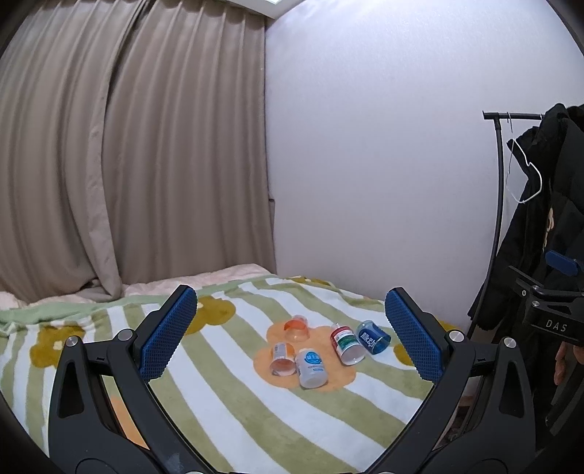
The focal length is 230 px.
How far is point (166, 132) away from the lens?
103.6cm

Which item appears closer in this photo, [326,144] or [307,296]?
[307,296]

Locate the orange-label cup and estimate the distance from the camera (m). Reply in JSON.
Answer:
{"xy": [283, 359], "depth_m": 0.440}

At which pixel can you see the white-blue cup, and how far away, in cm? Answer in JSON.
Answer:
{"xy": [310, 368], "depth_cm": 39.4}

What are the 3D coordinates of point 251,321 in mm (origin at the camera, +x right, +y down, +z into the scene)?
(-125, 297, 655)

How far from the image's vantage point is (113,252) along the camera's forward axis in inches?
27.12

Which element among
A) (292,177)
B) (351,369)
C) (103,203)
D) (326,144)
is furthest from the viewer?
(292,177)

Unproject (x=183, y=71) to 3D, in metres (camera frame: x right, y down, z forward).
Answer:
(-0.677, -0.978, 1.023)

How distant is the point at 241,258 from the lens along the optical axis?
4.215 feet

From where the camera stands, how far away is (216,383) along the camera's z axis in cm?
39.2

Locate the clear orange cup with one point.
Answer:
[296, 328]

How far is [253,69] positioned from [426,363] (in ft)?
5.788

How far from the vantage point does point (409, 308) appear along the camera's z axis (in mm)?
87

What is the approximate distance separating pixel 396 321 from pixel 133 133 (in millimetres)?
1334

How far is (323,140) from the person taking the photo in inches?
39.81

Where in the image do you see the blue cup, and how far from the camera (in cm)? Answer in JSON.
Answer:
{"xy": [372, 338], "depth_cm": 48.2}

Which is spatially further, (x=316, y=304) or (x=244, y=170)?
(x=244, y=170)

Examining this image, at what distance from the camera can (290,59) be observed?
3.746 feet

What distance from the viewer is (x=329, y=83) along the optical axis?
946 mm

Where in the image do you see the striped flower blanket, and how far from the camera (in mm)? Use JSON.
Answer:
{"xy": [226, 411], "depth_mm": 313}

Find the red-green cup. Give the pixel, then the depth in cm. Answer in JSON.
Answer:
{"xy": [346, 344], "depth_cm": 45.7}

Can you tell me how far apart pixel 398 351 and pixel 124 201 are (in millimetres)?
1293

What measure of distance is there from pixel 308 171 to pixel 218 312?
30.64 inches
